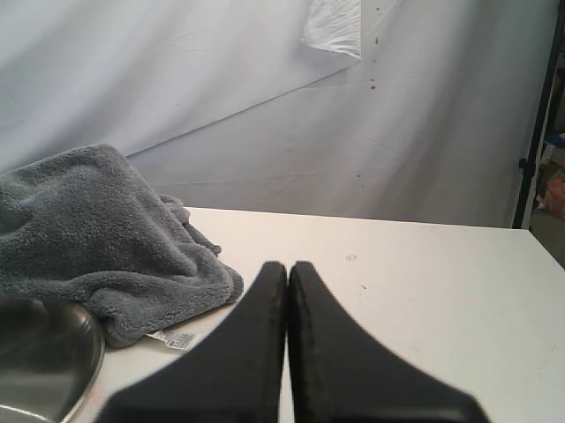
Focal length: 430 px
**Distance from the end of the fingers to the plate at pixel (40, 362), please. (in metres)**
The gap from the gripper tips to the plate at pixel (40, 362) is around 0.361 metres.

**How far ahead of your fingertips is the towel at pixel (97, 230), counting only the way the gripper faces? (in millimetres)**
Counting only the direction the gripper points, the towel at pixel (97, 230) is ahead of the jaw tips by 322 millimetres.

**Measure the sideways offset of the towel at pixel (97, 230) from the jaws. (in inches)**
The lateral move that lines the hand up with the towel at pixel (97, 230) is 7.6 inches to the left.

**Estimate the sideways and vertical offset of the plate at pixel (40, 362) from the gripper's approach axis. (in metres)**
To center the plate at pixel (40, 362) on the tool axis, the gripper moves 0.212 metres to the left and 0.201 metres down.

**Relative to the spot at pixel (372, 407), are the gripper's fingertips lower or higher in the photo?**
The gripper's fingertips are higher in the photo.

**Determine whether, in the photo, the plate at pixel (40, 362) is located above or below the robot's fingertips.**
In the photo, the plate at pixel (40, 362) is below the robot's fingertips.

